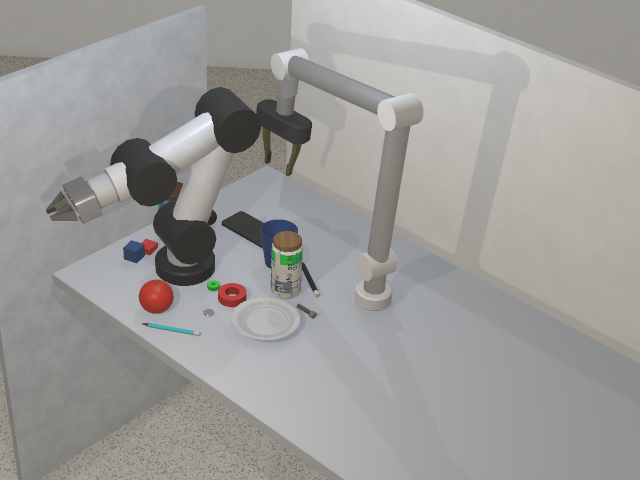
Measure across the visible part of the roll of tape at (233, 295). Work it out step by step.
Real size ≈ 5.8 cm
Opposite edges: (218, 295), (245, 295)
Size in the image = 245 − 218 = 27 px
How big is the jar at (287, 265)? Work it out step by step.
Real size ≈ 14.9 cm
Opposite edges: (287, 231), (287, 298)
Size in the image = 298 − 231 = 67 px
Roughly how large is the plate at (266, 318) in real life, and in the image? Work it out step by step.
Real size ≈ 14.3 cm
Opposite edges: (231, 318), (299, 318)
Size in the image = 299 − 231 = 68 px
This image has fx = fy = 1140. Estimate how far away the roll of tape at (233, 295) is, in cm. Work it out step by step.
Distance from the camera = focal length × real size / size in the image = 1140 × 5.8 / 27 = 244.9 cm
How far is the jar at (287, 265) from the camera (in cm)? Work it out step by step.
Distance from the camera = focal length × real size / size in the image = 1140 × 14.9 / 67 = 253.5 cm
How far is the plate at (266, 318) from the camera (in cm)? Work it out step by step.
Distance from the camera = focal length × real size / size in the image = 1140 × 14.3 / 68 = 239.7 cm
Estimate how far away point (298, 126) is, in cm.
257.2
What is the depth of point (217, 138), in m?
2.343
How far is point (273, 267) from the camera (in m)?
2.443
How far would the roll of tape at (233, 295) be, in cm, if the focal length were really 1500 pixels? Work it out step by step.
Distance from the camera = focal length × real size / size in the image = 1500 × 5.8 / 27 = 322.2 cm
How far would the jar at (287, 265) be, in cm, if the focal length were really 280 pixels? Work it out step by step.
Distance from the camera = focal length × real size / size in the image = 280 × 14.9 / 67 = 62.3 cm
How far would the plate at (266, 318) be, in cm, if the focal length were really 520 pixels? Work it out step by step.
Distance from the camera = focal length × real size / size in the image = 520 × 14.3 / 68 = 109.4 cm
